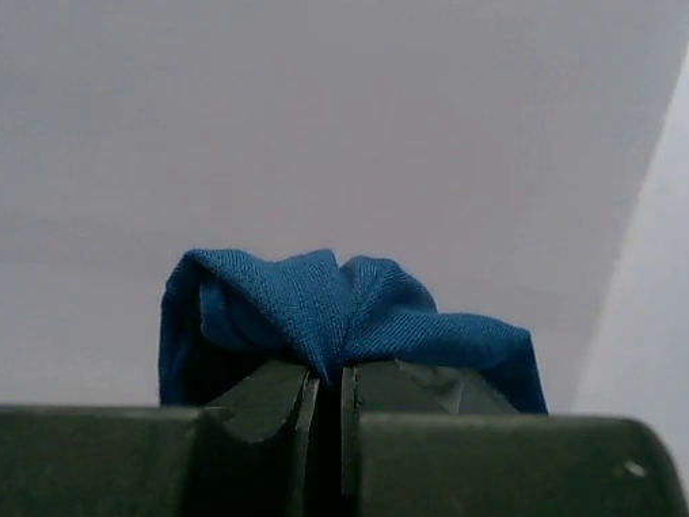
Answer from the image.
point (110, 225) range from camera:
0.517 metres
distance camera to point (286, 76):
0.496 metres
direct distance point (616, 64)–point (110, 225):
0.532 metres
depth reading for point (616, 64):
0.532 metres
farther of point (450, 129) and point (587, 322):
point (587, 322)
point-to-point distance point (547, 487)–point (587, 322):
0.656 metres
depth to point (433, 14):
0.495 metres
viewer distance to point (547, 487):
0.032 metres
